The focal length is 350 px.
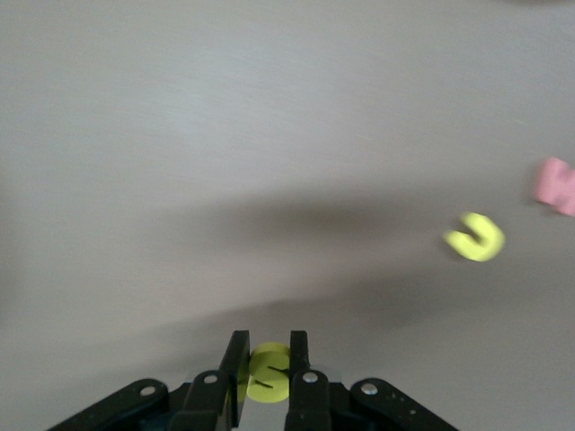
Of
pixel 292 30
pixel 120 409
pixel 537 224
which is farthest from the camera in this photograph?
pixel 537 224

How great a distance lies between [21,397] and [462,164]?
30.2 cm

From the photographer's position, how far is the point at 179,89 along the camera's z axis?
188mm

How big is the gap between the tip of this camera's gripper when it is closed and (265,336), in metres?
0.050

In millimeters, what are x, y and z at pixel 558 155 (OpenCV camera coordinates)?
(154, -37, 198)

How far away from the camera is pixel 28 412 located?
21.7cm

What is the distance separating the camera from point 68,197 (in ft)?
0.645

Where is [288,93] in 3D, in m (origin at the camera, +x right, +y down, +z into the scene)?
(-0.001, -0.069, 0.190)

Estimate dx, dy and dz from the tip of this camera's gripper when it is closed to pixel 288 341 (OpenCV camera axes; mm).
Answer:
(9, 13, 49)

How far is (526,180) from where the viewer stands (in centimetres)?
20.0

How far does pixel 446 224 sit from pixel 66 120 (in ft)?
0.733

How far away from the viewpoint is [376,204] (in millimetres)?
201

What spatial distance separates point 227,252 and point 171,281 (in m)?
0.038

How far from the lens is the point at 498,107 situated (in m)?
0.193

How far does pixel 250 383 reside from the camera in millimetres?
150

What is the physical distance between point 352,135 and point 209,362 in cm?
16.1

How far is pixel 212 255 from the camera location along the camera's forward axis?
0.204 meters

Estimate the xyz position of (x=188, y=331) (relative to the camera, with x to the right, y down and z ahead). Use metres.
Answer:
(-0.062, 0.068, 0.211)

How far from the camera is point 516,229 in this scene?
205mm

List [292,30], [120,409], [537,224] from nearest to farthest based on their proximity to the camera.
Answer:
[120,409]
[292,30]
[537,224]

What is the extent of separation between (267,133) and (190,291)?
103mm

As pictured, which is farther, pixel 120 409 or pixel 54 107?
pixel 54 107

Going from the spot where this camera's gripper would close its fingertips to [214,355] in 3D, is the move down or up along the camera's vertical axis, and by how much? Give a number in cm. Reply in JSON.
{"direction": "down", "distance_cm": 2.2}

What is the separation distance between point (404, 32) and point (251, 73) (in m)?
0.086

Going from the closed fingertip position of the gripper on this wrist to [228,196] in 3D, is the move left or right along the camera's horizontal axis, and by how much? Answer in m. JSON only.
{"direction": "left", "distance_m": 0.025}

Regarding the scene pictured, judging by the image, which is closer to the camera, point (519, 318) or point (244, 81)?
point (244, 81)

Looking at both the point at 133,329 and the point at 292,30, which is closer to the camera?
the point at 292,30
